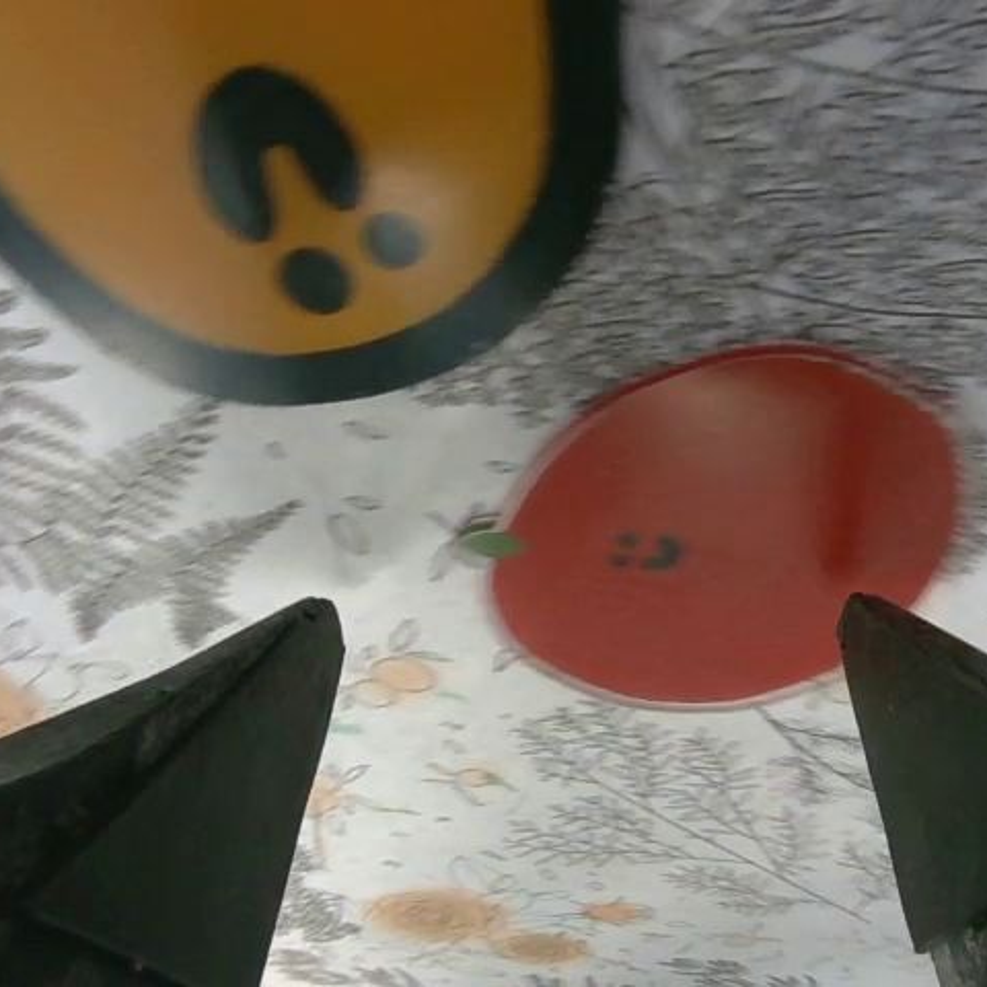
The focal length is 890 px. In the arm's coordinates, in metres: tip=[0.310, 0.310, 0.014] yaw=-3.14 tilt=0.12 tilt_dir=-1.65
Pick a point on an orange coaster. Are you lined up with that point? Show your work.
Orange coaster: at (741, 498)
Spot straight below the gripper: (589, 571)
Gap right in the picture ≈ 0.025 m
Gap up in the picture ≈ 0.017 m
Picture right, in the arm's axes = (cos(yaw), sin(yaw)) = (cos(-3.14), sin(-3.14)) = (-1.000, -0.002)
Picture up, in the arm's axes = (-sin(yaw), cos(yaw)) = (0.002, -1.000)
Move = gap right × picture right + gap up × picture up = 0.025 × (-1.000, -0.002) + 0.017 × (0.002, -1.000) = (-0.025, -0.017) m
New position = tip + move = (0.310, 0.310) + (-0.025, -0.017) = (0.285, 0.293) m
Distance to move = √((-0.025)² + (-0.017)²) = 0.030 m
Lined up (within 0.02 m)? 0.030 ≥ 0.02, so no
